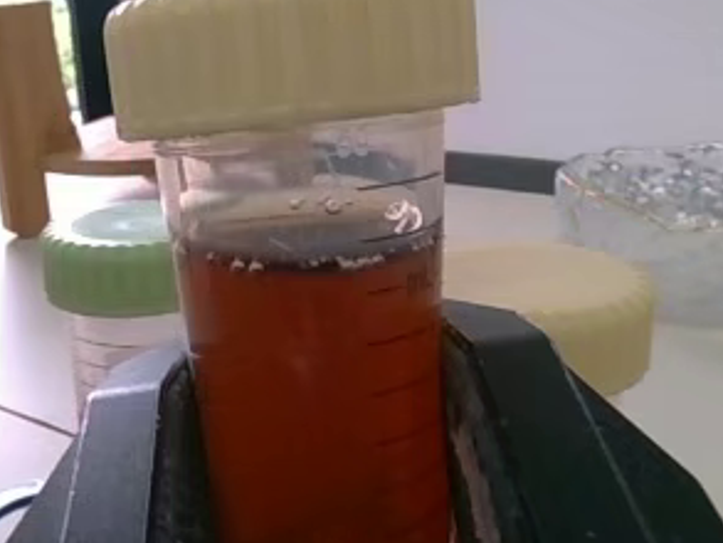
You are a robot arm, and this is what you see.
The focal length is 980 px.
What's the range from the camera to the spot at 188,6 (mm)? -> about 73 mm
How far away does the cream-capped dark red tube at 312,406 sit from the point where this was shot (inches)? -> about 3 in
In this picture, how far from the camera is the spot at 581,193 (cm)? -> about 48 cm
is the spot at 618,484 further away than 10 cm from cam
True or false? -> false
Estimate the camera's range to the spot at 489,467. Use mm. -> about 73 mm
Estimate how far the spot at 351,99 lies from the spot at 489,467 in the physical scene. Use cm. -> about 3 cm
